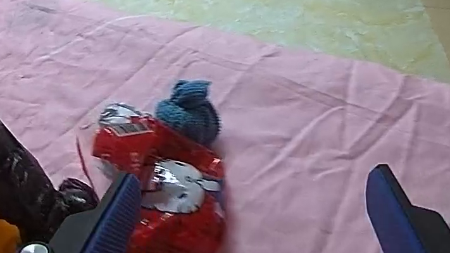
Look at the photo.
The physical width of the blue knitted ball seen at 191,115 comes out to 0.030 metres.
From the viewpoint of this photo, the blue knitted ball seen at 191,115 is 0.187 metres away.
